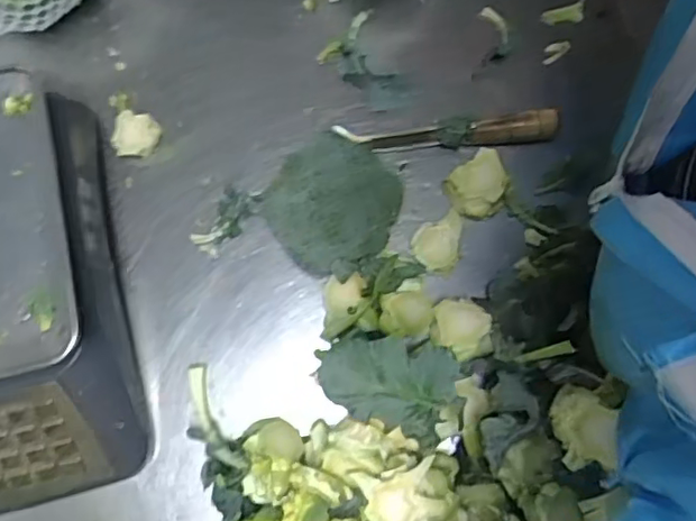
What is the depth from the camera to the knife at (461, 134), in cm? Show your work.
Edge pixels: (342, 136), (559, 120)
Actual size parallel to the image plane ≈ 20.1 cm
Apparent size = √((559 - 342)² + (136 - 120)²) = 218 px
Focal length ≈ 660 px
Distance = focal length × actual size / apparent size = 660 × 20.1 / 218 = 60.9 cm
